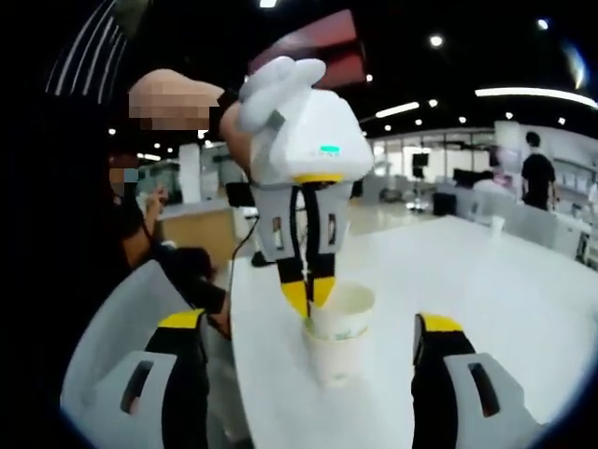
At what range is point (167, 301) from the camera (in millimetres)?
226

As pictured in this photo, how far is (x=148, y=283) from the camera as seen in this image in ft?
0.660

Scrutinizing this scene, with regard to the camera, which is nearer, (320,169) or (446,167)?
(320,169)

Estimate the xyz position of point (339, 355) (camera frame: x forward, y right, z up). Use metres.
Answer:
(0.175, 0.032, -0.134)

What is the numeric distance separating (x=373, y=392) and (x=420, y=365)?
7.13 inches

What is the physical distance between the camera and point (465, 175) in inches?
138.29

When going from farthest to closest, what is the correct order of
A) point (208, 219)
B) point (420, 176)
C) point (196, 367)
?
1. point (420, 176)
2. point (208, 219)
3. point (196, 367)

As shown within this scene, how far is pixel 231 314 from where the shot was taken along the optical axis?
0.345 m

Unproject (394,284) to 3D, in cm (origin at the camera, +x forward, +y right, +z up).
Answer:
(41.5, 19.7, -13.1)

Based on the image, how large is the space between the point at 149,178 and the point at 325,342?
6377 millimetres

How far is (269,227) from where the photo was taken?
16.3cm

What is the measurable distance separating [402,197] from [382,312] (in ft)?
17.490

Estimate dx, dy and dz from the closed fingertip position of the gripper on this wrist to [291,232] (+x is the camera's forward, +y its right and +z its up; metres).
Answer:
(0.042, -0.027, 0.051)

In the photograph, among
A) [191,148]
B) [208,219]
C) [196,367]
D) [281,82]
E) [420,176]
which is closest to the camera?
[196,367]

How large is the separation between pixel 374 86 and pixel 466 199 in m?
2.907

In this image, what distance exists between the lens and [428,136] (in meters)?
4.524

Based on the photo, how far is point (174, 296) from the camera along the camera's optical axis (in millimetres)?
249

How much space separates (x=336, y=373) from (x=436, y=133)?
616.4 cm

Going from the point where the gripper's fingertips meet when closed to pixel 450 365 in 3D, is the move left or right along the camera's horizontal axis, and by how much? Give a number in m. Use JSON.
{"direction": "right", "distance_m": 0.044}

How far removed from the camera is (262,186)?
0.153m

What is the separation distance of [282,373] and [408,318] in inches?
9.29

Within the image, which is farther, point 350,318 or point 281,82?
point 350,318

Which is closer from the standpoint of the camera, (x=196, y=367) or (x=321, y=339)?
(x=196, y=367)

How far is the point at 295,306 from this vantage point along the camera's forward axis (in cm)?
18.0

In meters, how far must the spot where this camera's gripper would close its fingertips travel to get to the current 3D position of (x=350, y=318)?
0.049

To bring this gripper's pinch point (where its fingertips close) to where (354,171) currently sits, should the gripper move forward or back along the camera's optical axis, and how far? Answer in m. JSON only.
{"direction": "back", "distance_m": 0.021}

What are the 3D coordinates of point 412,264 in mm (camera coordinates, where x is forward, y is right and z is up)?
(498, 289, -102)
